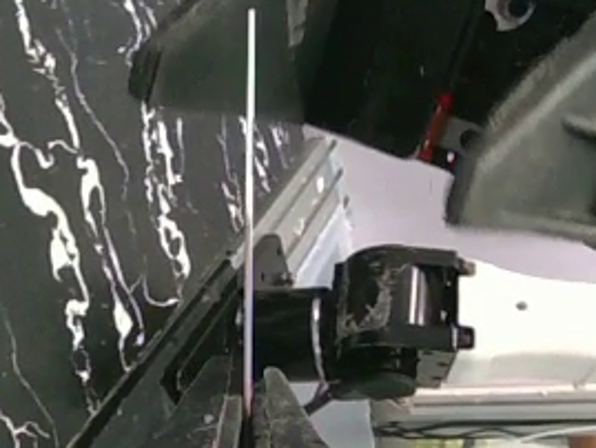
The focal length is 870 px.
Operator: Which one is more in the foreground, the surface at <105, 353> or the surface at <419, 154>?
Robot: The surface at <419, 154>.
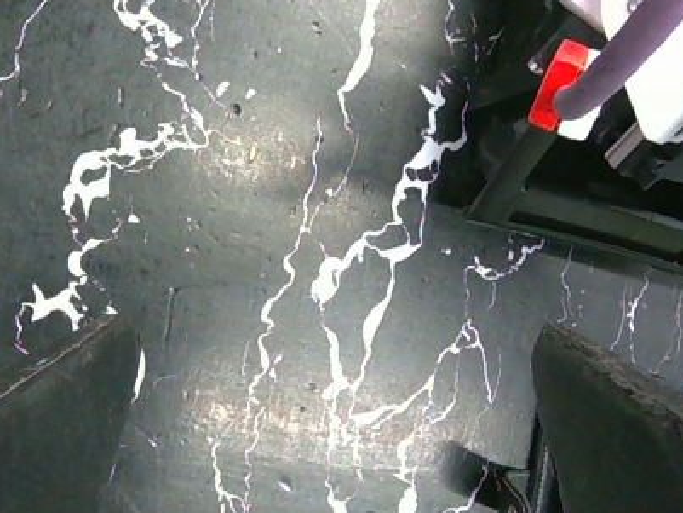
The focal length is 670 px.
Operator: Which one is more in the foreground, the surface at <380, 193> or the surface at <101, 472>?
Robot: The surface at <101, 472>.
